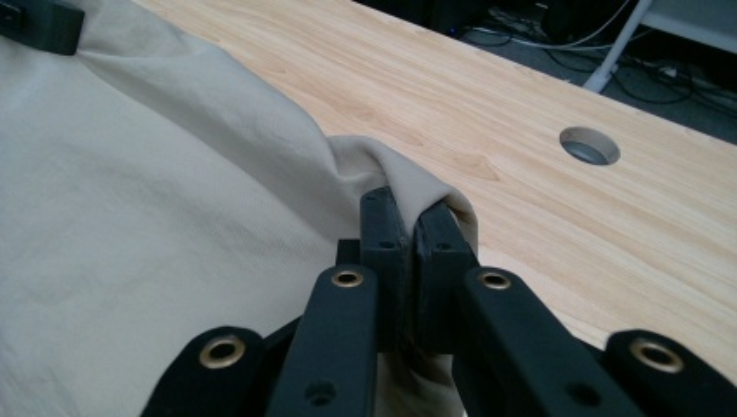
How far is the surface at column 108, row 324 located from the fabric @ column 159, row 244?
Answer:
The distance is about 2.6 cm.
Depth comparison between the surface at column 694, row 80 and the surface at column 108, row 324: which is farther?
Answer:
Looks like the surface at column 694, row 80.
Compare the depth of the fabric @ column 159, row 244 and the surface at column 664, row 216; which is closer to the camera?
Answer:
The fabric @ column 159, row 244 sits closer.
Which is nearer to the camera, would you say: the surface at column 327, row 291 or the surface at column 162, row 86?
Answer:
The surface at column 327, row 291, by the look of it.
